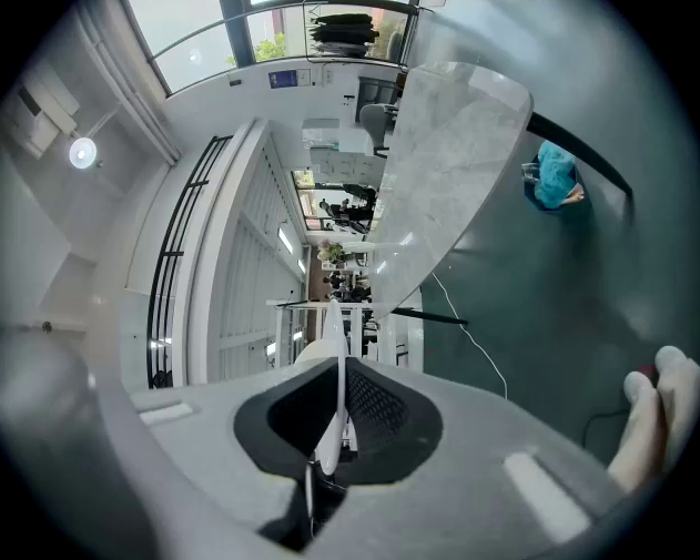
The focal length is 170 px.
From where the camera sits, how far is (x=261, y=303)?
337.8 cm

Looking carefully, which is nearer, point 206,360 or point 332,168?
point 206,360

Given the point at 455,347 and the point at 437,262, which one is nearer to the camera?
the point at 437,262

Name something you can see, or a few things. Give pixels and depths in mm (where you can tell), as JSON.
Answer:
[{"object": "plate", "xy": [331, 451]}, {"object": "table", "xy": [448, 162], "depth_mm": 301}]

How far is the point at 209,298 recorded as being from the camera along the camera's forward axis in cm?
151.1

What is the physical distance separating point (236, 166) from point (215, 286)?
1.791 meters

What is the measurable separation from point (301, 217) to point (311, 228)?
496mm

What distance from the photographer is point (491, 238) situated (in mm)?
896

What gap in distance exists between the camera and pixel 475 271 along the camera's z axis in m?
1.050

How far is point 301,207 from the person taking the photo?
16.107 feet

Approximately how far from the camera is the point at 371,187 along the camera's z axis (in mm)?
3881

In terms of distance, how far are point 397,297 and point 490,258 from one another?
2.597ft

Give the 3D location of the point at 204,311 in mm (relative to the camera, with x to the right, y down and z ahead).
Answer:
(-1599, 349, 1478)

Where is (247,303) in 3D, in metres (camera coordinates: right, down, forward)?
(-1.906, 0.442, 2.821)

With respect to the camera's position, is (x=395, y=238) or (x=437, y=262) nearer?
(x=437, y=262)

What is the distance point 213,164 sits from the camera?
2.124m

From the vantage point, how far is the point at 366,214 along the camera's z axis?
12.341 ft

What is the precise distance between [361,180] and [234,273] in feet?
10.466
